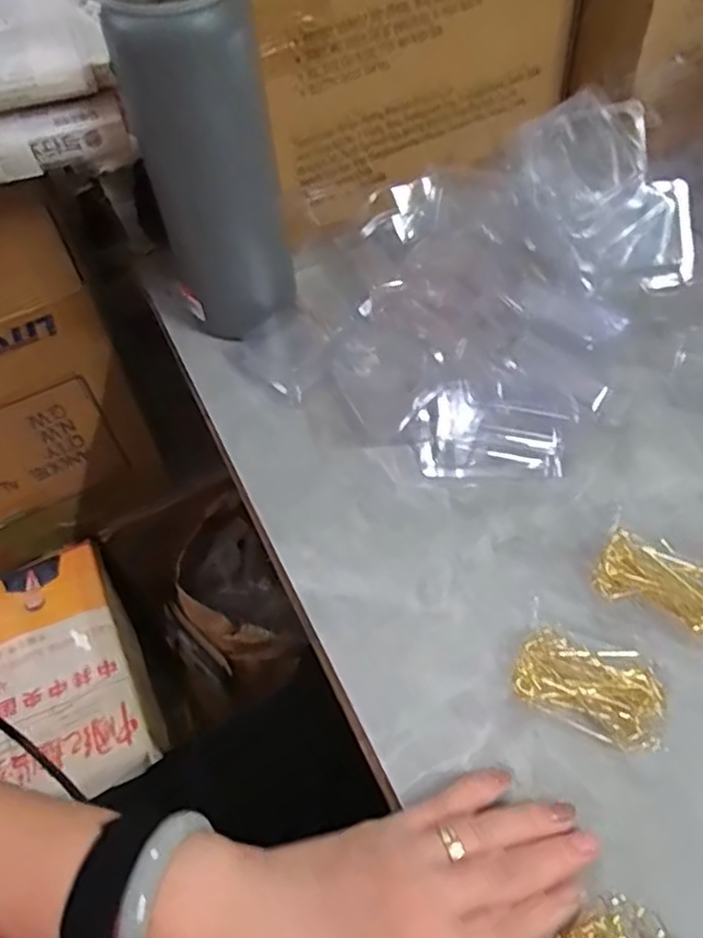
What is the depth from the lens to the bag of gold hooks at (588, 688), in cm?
34.6
